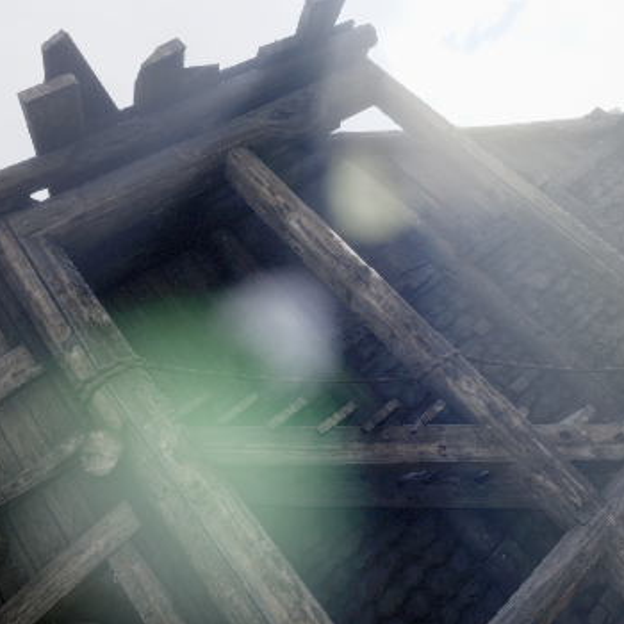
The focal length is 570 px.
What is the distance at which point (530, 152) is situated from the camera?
9628 millimetres

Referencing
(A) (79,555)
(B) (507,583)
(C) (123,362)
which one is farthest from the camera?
(B) (507,583)

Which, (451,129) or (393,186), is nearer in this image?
(451,129)

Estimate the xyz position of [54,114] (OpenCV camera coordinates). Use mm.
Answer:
(-2273, -1761, 4975)

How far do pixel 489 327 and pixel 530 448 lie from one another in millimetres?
3233

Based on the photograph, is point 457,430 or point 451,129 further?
point 451,129

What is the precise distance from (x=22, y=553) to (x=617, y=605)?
5895 millimetres

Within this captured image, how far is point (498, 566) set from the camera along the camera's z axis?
20.9 ft

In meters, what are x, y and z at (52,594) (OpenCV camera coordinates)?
(-1.74, 1.88, 4.14)

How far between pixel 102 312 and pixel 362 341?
3580mm

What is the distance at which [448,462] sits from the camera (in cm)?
475

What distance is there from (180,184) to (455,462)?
12.1ft

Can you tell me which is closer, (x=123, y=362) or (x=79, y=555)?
(x=79, y=555)

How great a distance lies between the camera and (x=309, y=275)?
7918 mm

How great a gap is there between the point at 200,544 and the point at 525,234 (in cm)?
675

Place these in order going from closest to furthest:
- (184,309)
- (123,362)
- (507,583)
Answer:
(123,362), (507,583), (184,309)

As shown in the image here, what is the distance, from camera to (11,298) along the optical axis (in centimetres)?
519

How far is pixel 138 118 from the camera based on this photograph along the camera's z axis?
574cm

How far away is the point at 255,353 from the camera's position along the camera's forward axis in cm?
733

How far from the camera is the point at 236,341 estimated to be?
7.37m

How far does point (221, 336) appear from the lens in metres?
7.38

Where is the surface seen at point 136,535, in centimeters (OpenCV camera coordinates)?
(-129, 162, 446)

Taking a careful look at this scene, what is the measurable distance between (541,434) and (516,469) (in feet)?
1.26
